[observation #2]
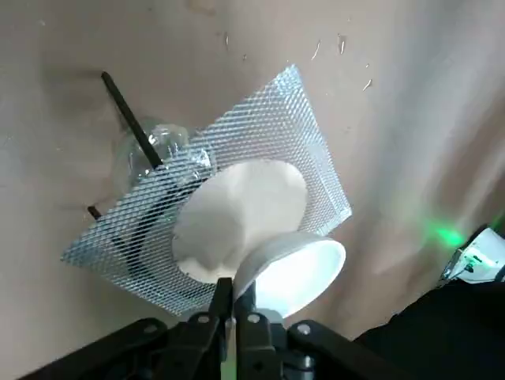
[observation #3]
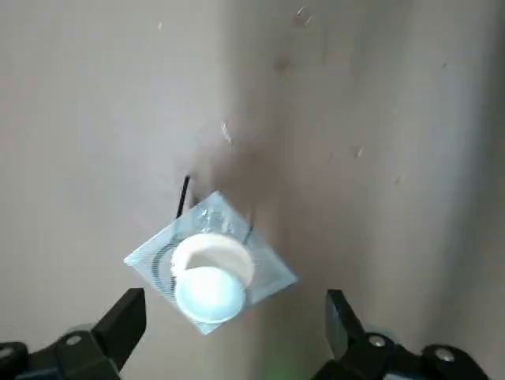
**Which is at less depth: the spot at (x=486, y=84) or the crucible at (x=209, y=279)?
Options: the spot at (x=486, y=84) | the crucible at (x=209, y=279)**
the crucible at (x=209, y=279)

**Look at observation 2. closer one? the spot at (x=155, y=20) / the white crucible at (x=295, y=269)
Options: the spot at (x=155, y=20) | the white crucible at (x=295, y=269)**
the white crucible at (x=295, y=269)

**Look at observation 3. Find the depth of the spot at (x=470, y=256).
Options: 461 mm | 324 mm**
461 mm

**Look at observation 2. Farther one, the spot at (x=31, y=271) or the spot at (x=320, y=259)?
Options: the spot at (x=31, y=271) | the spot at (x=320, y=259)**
the spot at (x=31, y=271)

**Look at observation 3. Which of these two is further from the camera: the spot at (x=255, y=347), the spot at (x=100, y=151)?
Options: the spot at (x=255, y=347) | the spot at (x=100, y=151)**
the spot at (x=255, y=347)

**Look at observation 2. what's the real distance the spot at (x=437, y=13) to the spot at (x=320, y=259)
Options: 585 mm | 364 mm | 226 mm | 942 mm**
364 mm

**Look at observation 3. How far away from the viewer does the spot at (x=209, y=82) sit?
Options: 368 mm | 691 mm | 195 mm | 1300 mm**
368 mm

